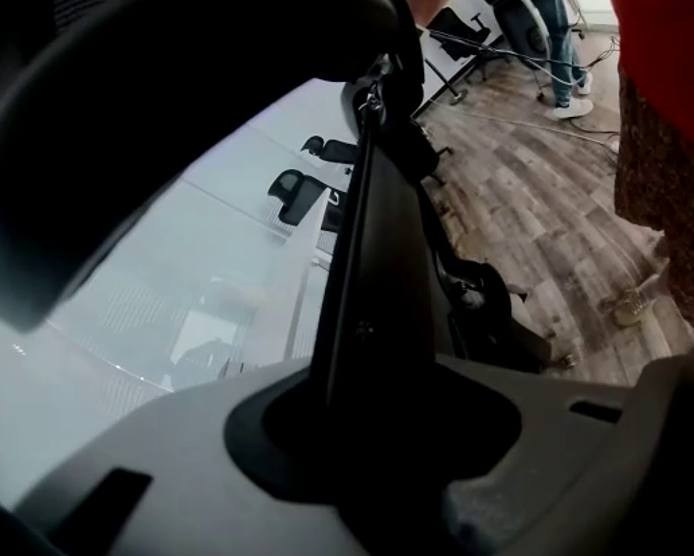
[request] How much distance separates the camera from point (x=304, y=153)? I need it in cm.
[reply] 192.6 cm
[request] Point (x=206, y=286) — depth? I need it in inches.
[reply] 39.1 in
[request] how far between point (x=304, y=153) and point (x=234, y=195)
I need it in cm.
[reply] 103.5 cm
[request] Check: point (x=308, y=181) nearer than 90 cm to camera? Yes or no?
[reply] No
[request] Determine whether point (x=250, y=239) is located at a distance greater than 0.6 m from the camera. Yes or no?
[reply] Yes
